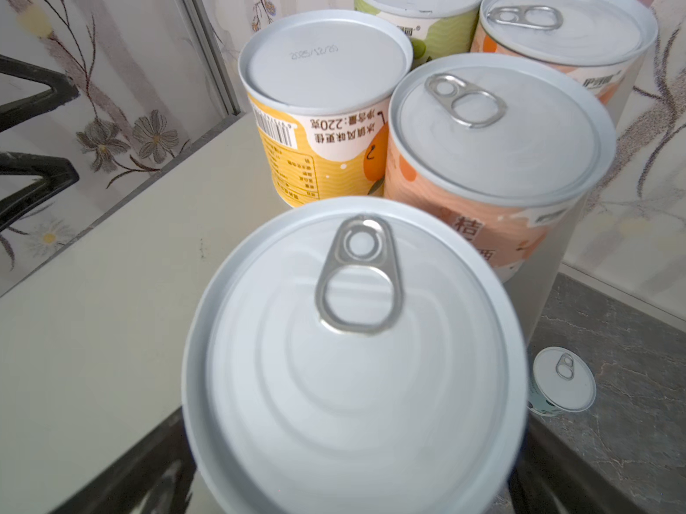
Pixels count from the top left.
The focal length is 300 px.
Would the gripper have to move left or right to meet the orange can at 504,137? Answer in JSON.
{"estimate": "right"}

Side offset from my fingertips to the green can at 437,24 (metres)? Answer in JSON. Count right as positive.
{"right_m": 0.047}

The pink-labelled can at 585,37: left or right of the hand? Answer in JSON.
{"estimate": "right"}

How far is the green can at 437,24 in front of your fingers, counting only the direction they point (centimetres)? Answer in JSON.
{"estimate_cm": 11.9}

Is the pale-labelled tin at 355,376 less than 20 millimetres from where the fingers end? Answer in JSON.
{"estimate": false}

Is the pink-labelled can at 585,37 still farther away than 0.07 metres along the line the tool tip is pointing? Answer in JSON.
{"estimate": true}

